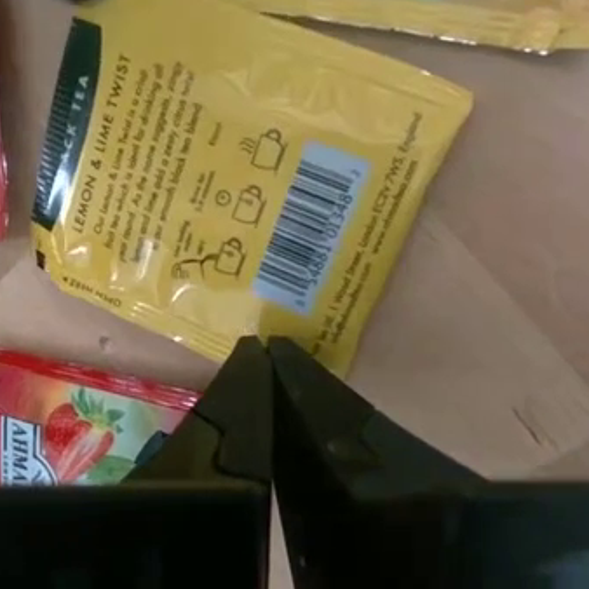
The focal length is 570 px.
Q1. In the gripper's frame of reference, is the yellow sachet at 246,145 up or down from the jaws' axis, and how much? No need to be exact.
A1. 4 cm up

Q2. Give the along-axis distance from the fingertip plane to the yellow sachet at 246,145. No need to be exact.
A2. ~1 cm

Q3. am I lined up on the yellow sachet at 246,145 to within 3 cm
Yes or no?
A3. no

